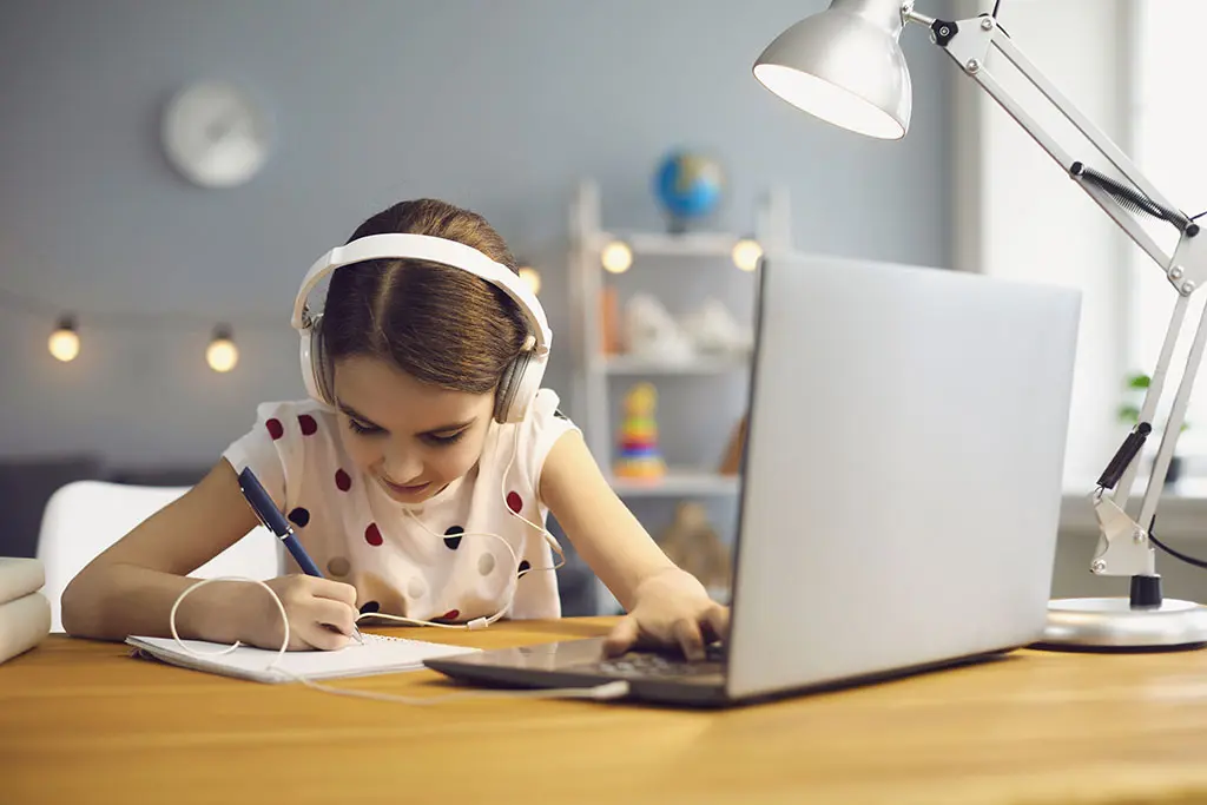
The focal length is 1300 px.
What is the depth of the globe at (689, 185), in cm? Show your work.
Edge pixels: (682, 150), (682, 231)
True size ≈ 24.2 cm
Size in pixels = 231 - 150 = 81 px
Distance from the camera = focal length × true size / size in pixels = 1300 × 24.2 / 81 = 388.4 cm
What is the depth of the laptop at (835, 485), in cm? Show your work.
Edge pixels: (430, 665), (1076, 293)
True size ≈ 42.1 cm
Size in pixels = √((1076 - 430)² + (665 - 293)²) = 745 px
Distance from the camera = focal length × true size / size in pixels = 1300 × 42.1 / 745 = 73.5 cm
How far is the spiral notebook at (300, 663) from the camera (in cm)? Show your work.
Edge pixels: (137, 652), (474, 650)
True size ≈ 22.6 cm
Size in pixels = √((474 - 137)² + (652 - 650)²) = 337 px
Distance from the camera = focal length × true size / size in pixels = 1300 × 22.6 / 337 = 87.2 cm
